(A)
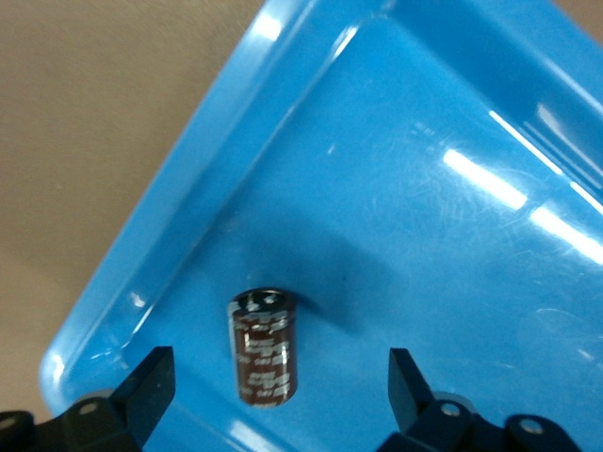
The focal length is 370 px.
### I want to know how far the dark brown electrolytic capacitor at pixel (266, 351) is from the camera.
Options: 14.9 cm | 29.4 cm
14.9 cm

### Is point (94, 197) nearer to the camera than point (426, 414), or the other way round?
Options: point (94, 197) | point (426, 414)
point (426, 414)

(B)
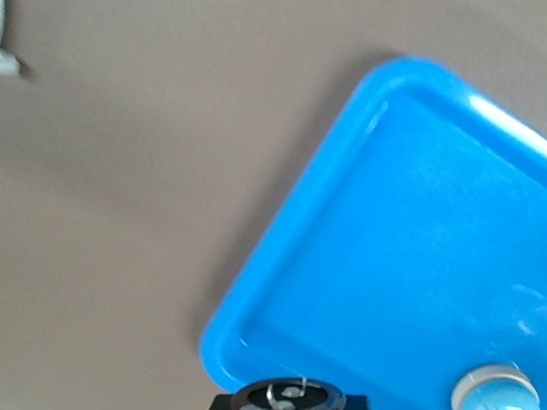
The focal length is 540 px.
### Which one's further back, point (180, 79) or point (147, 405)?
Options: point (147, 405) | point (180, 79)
point (147, 405)

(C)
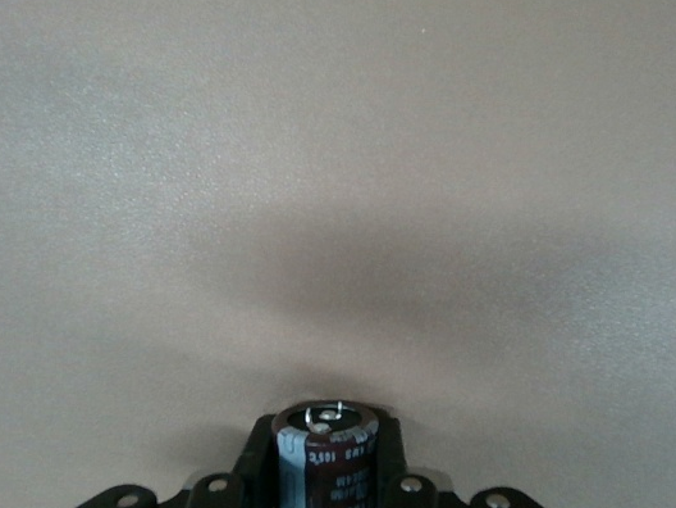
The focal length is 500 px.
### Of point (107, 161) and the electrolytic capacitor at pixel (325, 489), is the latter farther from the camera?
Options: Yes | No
No

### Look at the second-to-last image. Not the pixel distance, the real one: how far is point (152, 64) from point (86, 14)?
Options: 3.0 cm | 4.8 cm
4.8 cm

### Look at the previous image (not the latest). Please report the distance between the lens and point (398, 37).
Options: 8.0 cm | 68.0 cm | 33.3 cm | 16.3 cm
33.3 cm

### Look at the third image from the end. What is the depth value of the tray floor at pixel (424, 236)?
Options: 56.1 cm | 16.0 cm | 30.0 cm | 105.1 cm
16.0 cm

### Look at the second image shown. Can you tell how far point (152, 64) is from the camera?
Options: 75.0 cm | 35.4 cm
35.4 cm

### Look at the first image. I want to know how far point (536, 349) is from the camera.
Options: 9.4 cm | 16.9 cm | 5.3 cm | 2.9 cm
16.9 cm

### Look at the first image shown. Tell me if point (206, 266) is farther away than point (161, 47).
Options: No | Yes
Yes

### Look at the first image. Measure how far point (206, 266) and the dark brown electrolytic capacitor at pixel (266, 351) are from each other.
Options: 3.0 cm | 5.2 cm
5.2 cm

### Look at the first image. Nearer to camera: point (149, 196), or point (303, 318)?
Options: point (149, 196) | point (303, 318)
point (149, 196)

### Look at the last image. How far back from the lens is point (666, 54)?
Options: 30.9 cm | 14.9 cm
14.9 cm

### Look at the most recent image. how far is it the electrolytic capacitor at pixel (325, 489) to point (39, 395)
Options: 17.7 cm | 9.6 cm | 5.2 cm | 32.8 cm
9.6 cm

